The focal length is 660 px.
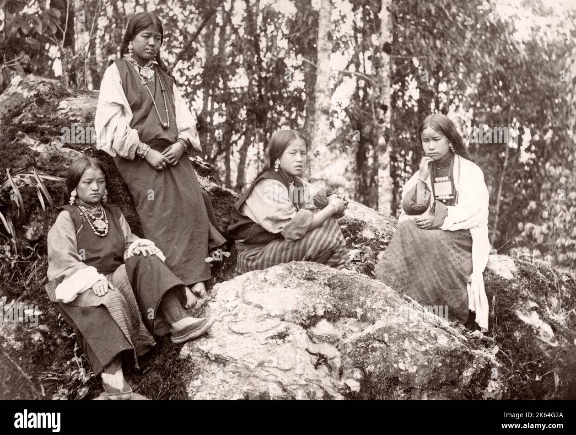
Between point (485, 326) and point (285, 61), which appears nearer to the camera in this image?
point (485, 326)

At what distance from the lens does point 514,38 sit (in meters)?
5.45

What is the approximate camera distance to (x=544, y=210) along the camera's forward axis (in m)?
5.47

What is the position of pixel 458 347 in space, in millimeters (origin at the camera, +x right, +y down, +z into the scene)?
(955, 729, 3695)

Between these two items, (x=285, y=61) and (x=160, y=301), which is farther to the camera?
(x=285, y=61)

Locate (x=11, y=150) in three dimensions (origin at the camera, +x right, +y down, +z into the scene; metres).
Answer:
(-1.90, -0.46, 4.52)

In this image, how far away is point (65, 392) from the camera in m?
3.76

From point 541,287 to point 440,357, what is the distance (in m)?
1.42

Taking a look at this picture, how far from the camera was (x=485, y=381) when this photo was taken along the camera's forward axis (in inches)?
144

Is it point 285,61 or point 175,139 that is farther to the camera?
point 285,61

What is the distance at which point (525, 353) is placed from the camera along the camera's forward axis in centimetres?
410

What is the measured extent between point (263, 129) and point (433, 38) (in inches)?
66.3

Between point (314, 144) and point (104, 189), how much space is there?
2.26 metres

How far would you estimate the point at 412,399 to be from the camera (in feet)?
11.9

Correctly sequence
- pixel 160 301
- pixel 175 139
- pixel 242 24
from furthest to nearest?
pixel 242 24
pixel 175 139
pixel 160 301

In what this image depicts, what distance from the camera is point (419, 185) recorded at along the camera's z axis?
4323 millimetres

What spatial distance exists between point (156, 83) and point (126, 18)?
1.12m

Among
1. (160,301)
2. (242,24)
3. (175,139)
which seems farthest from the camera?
(242,24)

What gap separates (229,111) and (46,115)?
1723mm

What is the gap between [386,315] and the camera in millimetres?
3781

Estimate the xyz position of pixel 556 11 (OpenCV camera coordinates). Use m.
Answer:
(2.01, -1.55, 4.94)

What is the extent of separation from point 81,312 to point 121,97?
1.42 meters

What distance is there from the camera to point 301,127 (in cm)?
587
